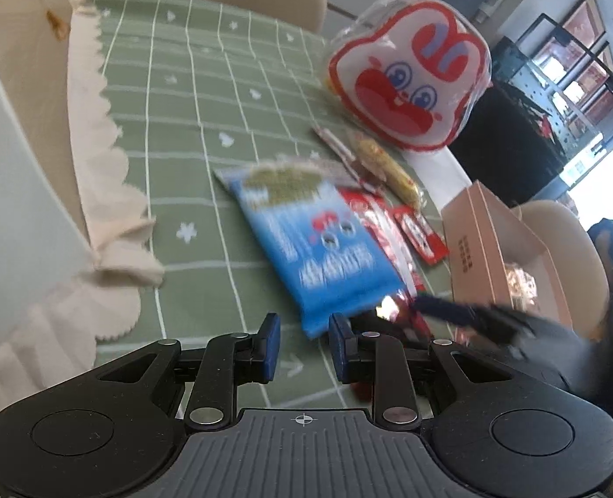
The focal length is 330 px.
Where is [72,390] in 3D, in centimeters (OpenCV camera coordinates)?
(-5.4, 3.4, 5.7)

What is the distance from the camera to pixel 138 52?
28.5cm

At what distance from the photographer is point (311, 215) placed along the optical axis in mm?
238

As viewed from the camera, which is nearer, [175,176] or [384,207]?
[175,176]

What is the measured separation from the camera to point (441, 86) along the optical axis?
362 mm

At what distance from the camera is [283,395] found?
180 millimetres

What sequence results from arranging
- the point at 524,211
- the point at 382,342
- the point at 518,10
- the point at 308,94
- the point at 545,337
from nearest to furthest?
the point at 382,342 → the point at 545,337 → the point at 308,94 → the point at 524,211 → the point at 518,10

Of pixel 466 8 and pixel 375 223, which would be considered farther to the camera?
pixel 466 8

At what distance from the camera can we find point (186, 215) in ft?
0.701

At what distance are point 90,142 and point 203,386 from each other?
0.210 m

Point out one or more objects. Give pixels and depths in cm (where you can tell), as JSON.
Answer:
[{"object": "blue snack packet", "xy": [319, 233], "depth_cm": 23.0}, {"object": "rabbit-face bag", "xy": [411, 75], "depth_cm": 35.4}, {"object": "pink box", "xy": [503, 250]}, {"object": "green checked tablecloth", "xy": [196, 97], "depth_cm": 28.9}]

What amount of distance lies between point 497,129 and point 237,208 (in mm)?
2153

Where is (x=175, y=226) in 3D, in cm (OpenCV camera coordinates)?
(-8.7, -1.5, 20.5)

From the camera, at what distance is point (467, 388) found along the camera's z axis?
0.065 m

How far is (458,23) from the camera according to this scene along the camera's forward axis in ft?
1.009

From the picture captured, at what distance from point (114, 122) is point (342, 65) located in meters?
0.275

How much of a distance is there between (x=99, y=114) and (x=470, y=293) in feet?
1.249

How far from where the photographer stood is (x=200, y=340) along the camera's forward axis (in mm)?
174
